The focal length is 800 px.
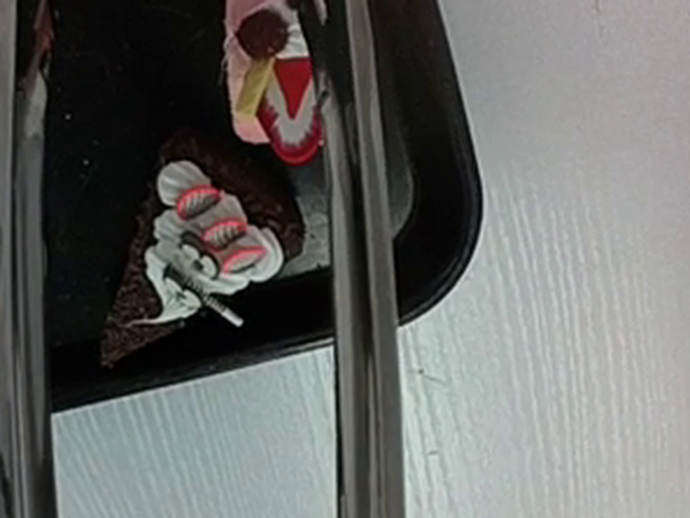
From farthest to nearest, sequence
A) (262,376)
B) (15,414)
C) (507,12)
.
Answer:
1. (262,376)
2. (507,12)
3. (15,414)

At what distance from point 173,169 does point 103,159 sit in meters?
0.045

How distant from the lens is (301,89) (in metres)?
0.196

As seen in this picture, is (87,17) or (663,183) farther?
(663,183)

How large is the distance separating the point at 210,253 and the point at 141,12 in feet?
0.262

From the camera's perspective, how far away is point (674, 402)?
281mm

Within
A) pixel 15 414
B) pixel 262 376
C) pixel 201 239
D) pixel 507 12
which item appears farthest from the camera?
pixel 262 376

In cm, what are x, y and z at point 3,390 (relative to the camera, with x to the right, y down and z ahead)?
(-3.4, 1.3, 7.4)

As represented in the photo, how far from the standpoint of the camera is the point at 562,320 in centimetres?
26.9

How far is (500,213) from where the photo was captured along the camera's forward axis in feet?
0.843

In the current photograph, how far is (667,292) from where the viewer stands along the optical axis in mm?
268

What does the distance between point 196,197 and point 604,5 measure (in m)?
0.141

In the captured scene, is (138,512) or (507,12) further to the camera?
(138,512)

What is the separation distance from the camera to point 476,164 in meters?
0.227

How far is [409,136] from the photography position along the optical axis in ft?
0.813

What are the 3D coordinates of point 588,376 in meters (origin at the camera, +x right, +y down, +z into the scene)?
(0.087, 0.040, 0.275)

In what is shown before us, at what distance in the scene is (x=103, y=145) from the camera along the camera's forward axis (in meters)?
0.243

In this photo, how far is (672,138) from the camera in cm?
25.3

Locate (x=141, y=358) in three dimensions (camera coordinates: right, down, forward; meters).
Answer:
(-0.063, 0.031, 0.241)

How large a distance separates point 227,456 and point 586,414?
0.131 metres

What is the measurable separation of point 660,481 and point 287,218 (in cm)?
18.3

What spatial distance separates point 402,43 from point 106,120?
0.307 ft
